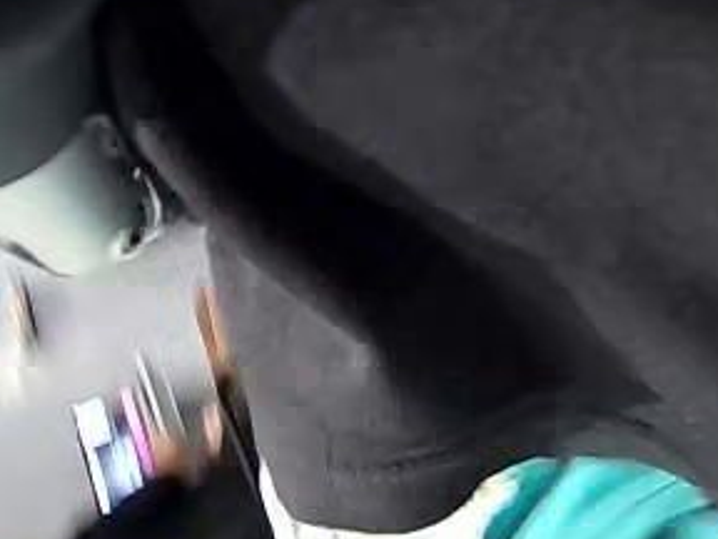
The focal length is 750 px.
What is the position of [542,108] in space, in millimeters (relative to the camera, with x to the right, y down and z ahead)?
(16, -14, 68)

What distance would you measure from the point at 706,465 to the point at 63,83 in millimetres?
81

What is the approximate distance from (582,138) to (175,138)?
3.8 cm

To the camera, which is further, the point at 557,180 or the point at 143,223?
the point at 143,223

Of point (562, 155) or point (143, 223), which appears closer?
point (562, 155)

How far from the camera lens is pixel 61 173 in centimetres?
7.7

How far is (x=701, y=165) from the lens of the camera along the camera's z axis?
0.227 feet

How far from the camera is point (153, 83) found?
71mm

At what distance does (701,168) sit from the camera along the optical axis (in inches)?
2.72

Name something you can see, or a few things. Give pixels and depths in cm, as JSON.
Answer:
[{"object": "black cloth", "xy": [617, 195], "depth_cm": 7.1}]

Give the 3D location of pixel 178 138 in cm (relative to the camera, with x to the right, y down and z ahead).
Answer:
(-1.8, -1.3, 7.2)

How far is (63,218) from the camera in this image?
0.272ft

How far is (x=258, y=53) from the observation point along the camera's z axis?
2.76 inches

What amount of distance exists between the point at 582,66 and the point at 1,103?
0.170 ft

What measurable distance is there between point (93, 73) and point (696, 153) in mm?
56

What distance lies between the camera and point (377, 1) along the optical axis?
0.07 meters

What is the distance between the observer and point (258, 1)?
0.07 metres
